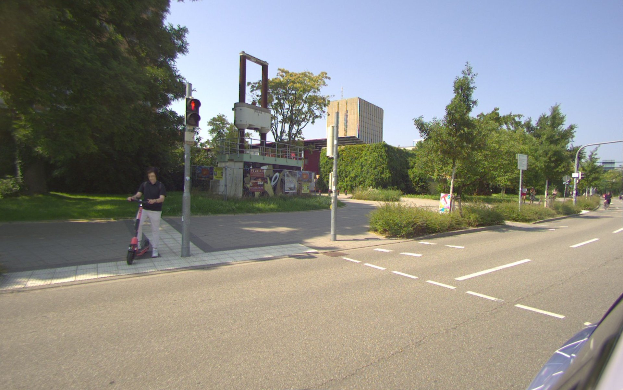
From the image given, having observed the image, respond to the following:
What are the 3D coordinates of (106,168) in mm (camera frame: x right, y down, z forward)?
(-11330, -1262, 18199)

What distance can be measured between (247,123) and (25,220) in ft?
54.8

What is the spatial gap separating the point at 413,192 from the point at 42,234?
124ft

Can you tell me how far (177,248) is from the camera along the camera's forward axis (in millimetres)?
7351

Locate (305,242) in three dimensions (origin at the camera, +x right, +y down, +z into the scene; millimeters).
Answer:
(-52, 1307, 8522)

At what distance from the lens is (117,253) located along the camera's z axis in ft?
22.1

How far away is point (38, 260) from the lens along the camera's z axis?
601 centimetres

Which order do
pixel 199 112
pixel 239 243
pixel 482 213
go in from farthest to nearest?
pixel 482 213, pixel 239 243, pixel 199 112

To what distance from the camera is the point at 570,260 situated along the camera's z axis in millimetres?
7076

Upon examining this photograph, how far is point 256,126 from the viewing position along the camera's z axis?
25687mm

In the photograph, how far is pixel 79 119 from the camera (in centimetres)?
1118

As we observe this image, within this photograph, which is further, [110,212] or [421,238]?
[110,212]

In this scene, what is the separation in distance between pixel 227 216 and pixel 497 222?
11519mm

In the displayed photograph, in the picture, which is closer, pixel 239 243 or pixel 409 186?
pixel 239 243

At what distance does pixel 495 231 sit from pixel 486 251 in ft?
14.4

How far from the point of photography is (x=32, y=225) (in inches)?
358

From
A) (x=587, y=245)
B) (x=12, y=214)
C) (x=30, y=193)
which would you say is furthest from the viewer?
(x=30, y=193)

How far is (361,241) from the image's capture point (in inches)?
349

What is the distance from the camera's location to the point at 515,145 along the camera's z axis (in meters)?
27.5

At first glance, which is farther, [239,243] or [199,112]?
[239,243]

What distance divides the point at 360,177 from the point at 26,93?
1259 inches

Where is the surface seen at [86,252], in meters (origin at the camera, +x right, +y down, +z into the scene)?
(-4.62, 1.22, 6.75)

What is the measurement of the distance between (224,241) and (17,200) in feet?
36.6
